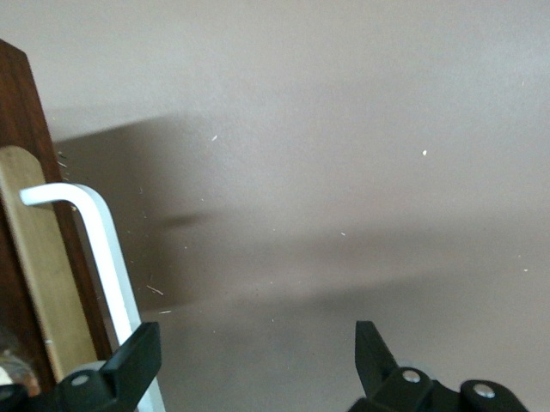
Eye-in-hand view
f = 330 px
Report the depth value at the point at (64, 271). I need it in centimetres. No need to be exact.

17 centimetres

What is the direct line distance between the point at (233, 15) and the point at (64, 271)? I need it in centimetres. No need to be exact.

24 centimetres

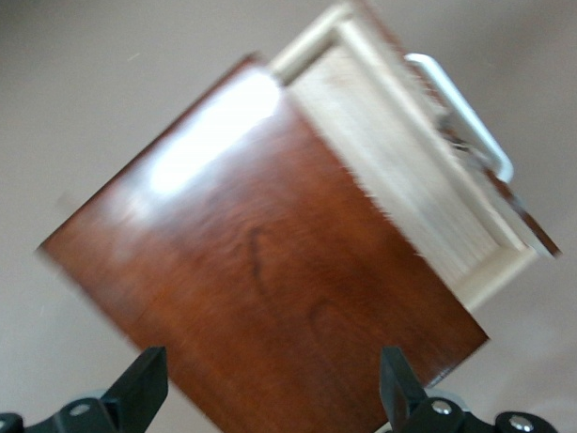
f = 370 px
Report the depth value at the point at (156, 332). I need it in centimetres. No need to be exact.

33 centimetres

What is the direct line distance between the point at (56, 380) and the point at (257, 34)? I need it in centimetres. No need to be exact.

60 centimetres

